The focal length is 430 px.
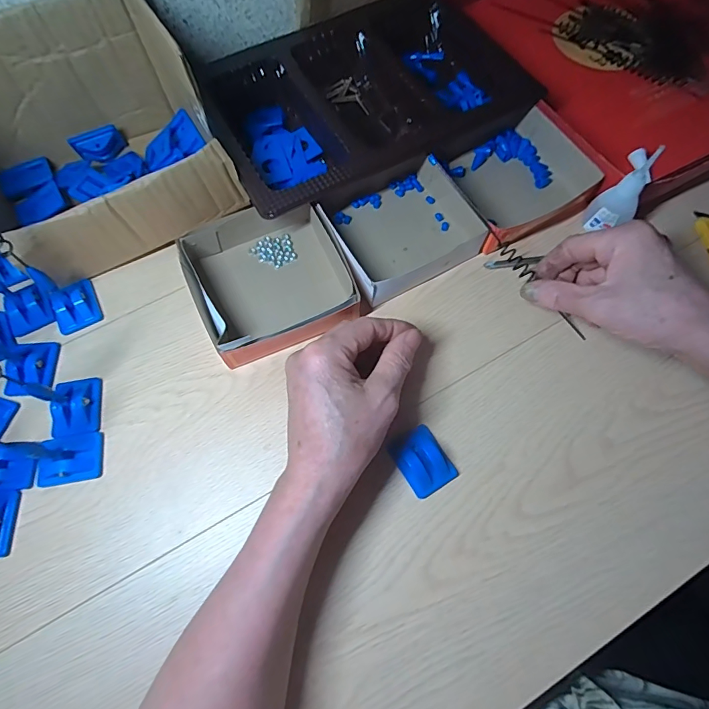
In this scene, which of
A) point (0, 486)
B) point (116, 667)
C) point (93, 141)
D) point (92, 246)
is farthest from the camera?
point (93, 141)

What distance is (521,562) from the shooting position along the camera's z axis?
0.297m

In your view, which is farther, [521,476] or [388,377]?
[521,476]

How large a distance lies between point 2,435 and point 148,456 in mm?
113

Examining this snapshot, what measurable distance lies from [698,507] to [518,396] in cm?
14.4

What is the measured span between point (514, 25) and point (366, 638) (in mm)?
633

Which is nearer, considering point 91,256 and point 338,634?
point 338,634

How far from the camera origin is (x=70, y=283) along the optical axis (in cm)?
37.3

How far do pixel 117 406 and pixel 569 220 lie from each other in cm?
42.2

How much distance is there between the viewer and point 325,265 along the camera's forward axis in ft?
1.262

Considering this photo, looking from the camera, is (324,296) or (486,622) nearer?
(486,622)

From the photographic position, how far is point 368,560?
298 millimetres

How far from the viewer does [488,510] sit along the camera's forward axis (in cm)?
30.9

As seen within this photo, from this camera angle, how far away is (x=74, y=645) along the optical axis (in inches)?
11.07

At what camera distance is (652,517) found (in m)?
0.307

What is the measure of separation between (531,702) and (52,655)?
308 millimetres

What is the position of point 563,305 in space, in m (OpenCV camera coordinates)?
(0.156, -0.037, 0.320)

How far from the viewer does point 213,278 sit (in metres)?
0.378

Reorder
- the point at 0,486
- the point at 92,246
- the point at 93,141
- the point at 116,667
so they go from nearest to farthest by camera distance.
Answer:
the point at 116,667
the point at 0,486
the point at 92,246
the point at 93,141

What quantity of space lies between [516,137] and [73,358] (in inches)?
18.09

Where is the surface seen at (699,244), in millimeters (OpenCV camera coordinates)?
(307, -97, 381)

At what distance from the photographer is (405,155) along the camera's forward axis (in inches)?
16.97

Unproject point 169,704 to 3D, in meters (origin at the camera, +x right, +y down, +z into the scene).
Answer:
(-0.093, 0.177, 0.216)
